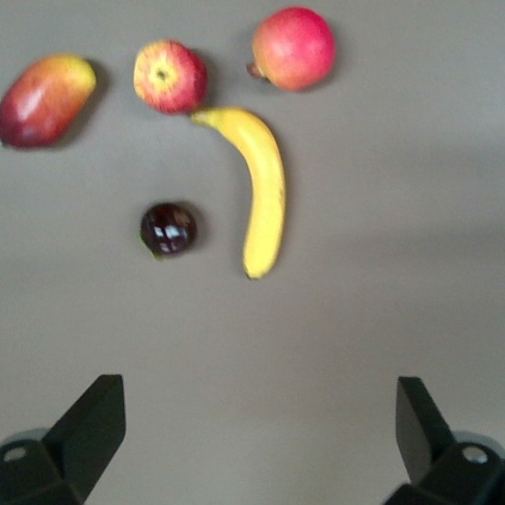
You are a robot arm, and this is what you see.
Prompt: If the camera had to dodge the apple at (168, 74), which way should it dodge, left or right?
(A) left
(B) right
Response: B

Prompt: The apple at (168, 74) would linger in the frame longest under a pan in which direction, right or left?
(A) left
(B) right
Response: A

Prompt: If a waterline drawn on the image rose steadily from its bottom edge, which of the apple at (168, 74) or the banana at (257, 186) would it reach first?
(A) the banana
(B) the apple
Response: A

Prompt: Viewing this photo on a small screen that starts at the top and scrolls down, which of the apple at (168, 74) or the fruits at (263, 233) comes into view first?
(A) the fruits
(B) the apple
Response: B

